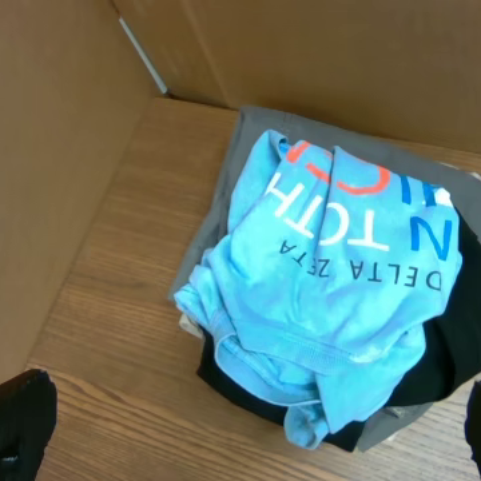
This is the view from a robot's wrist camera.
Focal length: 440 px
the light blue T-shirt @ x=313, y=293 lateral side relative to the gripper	Right
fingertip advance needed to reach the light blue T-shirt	8.2 inches
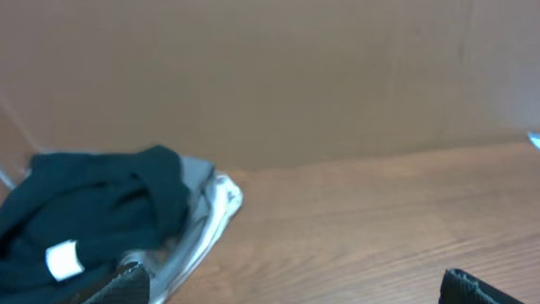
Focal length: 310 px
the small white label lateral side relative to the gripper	Left
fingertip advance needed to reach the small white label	6.9 inches
